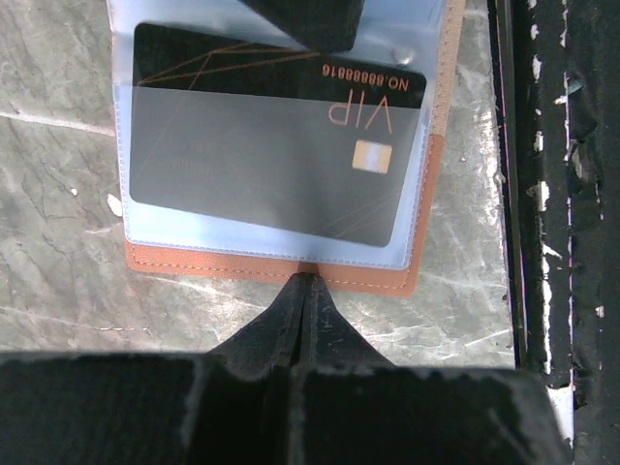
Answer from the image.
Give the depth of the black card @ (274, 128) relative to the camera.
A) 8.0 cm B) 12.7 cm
B)
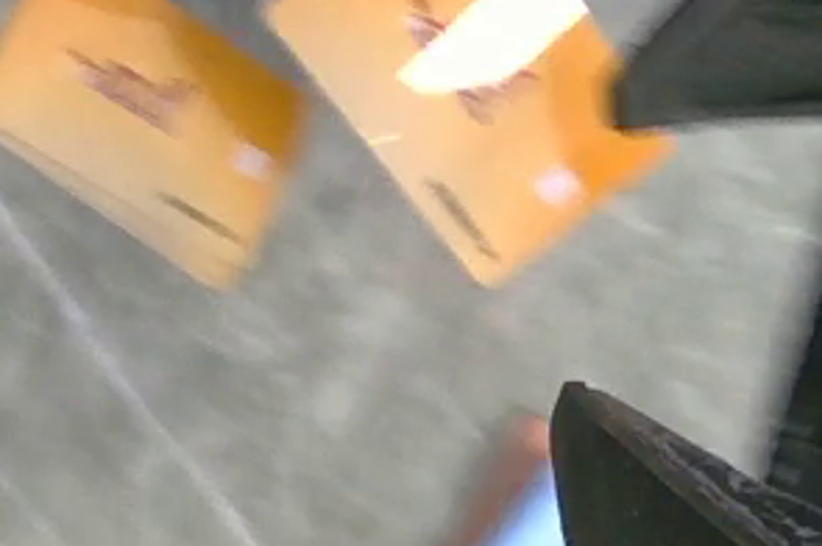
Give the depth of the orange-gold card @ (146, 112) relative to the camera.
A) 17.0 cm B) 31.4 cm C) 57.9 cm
B)
